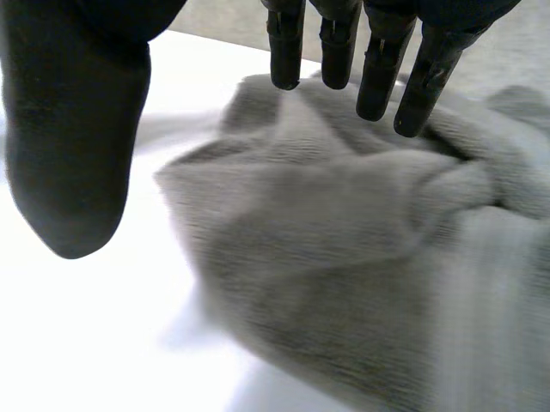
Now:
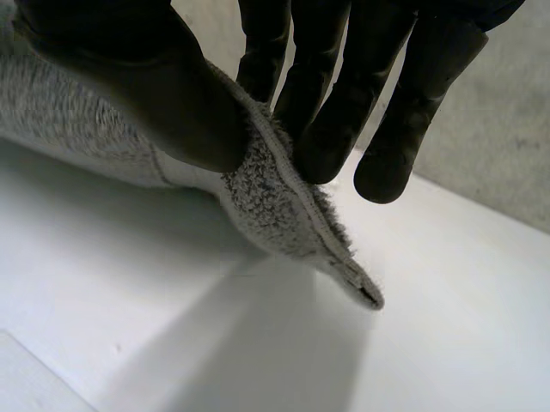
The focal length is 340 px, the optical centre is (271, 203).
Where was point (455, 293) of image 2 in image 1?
out of view
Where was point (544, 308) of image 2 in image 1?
out of view
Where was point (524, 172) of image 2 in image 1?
out of view
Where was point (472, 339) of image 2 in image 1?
out of view
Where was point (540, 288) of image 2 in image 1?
out of view
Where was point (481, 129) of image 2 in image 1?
out of view
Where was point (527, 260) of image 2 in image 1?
out of view
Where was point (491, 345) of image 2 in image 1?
out of view
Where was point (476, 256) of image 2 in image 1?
out of view
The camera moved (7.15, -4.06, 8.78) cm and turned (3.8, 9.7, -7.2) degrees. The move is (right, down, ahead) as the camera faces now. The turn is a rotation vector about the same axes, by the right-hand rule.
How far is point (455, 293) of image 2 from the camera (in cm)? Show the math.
Match in image 1: out of view, so can't triangulate
Depth by eye ~ 32.4 cm
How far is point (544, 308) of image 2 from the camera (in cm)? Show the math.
Match in image 1: out of view, so can't triangulate
Depth by eye ~ 33.3 cm
